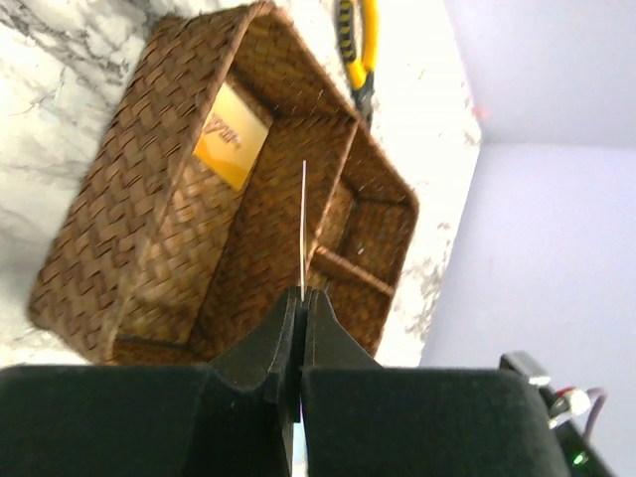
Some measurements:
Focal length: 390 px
Does pixel column 422, row 383 lie farther from the camera than pixel column 80, row 39?
=> no
What distance is pixel column 458, row 257 from the camera at? Report lengths in centimetres. Roughly is fine.
=> 78cm
If I drew a straight line from pixel column 80, row 39 to pixel column 422, row 383, how long would it be? Report lengths in centimetres. Roughly is fine.
=> 23cm
How far back from the lens is pixel column 457, row 206? Report lengths in centimetres. Roughly is fine.
=> 73cm
Is pixel column 521, row 328 or is pixel column 379, row 45 the farther one from the camera?
=> pixel column 521, row 328
Find out if pixel column 72, row 88 is farther than 50cm from the camera
=> no
How far from pixel column 458, row 257 is pixel column 72, row 88? Report lengths in centimetres. Roughly is fine.
=> 71cm
How far would I have to move to get from pixel column 379, row 45 to pixel column 521, row 328 in a straight line? Report lengths in centimetres. Roughly is fine.
=> 54cm
